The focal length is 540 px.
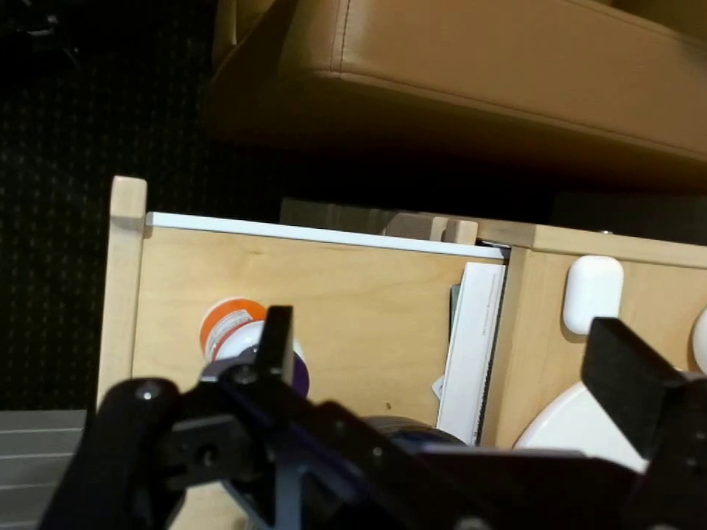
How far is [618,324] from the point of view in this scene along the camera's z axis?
149mm

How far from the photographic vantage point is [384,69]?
1.142 ft

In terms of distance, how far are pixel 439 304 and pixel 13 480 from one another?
553 mm

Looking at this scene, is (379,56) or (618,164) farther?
(618,164)

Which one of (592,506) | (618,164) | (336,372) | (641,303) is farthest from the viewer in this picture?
(618,164)

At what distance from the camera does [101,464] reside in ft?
0.283

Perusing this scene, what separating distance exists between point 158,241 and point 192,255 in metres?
0.023

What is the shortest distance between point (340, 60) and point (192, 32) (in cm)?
70.1

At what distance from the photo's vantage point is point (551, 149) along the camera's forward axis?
50.5cm

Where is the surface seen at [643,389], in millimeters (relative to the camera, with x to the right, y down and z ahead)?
(70, 30, 132)

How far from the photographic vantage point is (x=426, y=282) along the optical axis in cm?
41.4

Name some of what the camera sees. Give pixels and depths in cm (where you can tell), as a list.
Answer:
- bottle [227, 324]
- plate [578, 427]: 43.0 cm

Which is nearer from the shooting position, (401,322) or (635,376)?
(635,376)

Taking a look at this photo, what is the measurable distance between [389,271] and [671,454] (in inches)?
12.43

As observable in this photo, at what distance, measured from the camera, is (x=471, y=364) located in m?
0.432

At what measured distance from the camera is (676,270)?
1.479 ft

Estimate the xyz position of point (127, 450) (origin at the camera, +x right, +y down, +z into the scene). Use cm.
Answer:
(-3.7, 3.1, 8.9)

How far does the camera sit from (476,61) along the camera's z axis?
0.373m
